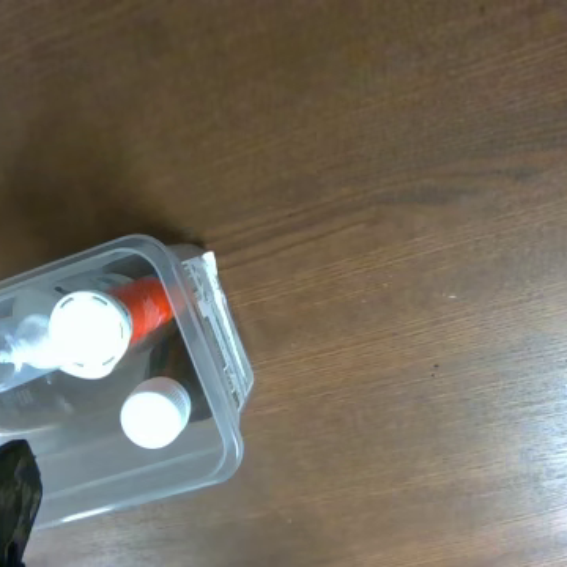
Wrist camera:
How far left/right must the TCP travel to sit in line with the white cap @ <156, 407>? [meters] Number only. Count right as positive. -0.062
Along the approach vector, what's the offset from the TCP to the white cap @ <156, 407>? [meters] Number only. 0.123
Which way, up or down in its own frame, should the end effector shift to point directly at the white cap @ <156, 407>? down
